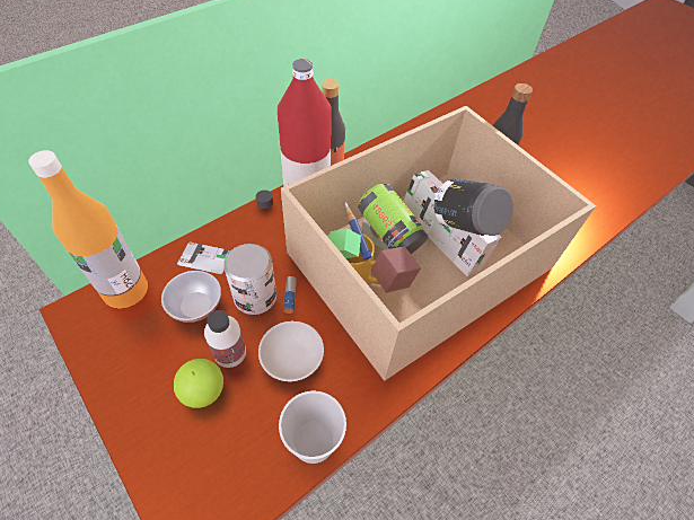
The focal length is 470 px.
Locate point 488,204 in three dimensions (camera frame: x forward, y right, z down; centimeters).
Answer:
(70.5, 21.1, -8.3)

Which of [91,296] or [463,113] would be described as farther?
[463,113]

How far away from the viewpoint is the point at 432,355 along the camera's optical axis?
771 millimetres

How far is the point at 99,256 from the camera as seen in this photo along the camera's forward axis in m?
0.69

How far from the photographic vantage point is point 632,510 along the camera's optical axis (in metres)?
1.47

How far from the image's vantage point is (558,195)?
0.79m

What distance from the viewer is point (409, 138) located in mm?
837

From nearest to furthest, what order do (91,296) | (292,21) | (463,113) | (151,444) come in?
(151,444)
(91,296)
(463,113)
(292,21)

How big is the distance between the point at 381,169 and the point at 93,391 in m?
0.60

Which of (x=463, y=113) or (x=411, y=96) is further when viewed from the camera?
(x=411, y=96)

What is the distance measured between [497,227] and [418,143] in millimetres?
237

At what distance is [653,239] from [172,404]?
217.9 cm

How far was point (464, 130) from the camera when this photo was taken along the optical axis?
0.91m

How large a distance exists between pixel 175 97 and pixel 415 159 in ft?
1.93

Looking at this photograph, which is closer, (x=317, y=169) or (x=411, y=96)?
(x=317, y=169)

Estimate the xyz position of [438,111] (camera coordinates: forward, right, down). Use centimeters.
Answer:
(114.8, 22.3, -36.2)

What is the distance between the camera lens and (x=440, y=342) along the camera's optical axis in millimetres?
782

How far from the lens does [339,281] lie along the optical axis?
0.71 m

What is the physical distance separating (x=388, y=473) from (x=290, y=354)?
3.068 ft

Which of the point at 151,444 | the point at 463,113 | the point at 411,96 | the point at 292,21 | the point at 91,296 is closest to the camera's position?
the point at 151,444

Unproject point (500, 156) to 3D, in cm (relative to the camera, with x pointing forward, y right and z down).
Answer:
(86.0, 28.0, -18.9)

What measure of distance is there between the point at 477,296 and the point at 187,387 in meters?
0.44

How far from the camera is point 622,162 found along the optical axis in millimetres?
1066
